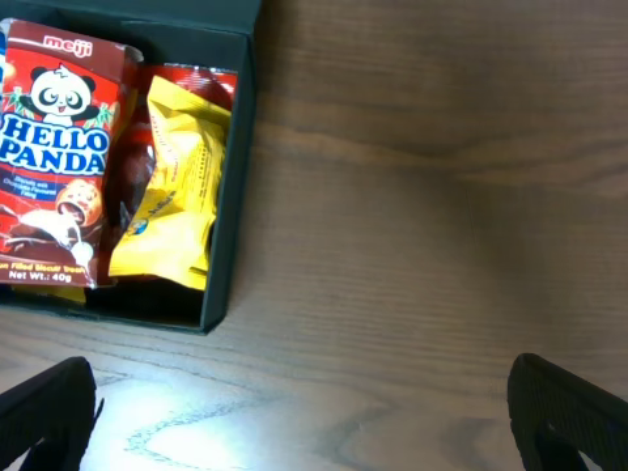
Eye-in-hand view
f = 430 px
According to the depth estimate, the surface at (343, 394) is 0.315 m from the camera.
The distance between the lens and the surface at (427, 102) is 0.338 m.
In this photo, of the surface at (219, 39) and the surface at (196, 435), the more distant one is the surface at (196, 435).
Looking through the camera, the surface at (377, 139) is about 0.332 m away.
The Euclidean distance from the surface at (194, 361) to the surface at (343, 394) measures 0.112 m.
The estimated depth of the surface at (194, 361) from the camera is 0.308 m.
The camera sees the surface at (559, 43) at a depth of 0.352 m.
